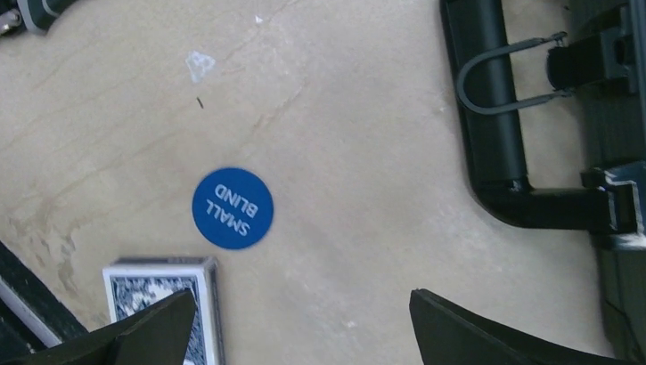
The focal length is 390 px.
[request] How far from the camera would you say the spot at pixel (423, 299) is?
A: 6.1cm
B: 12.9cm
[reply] B: 12.9cm
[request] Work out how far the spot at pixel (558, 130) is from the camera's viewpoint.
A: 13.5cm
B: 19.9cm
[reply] B: 19.9cm
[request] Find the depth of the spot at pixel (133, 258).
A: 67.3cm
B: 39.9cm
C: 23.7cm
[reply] C: 23.7cm
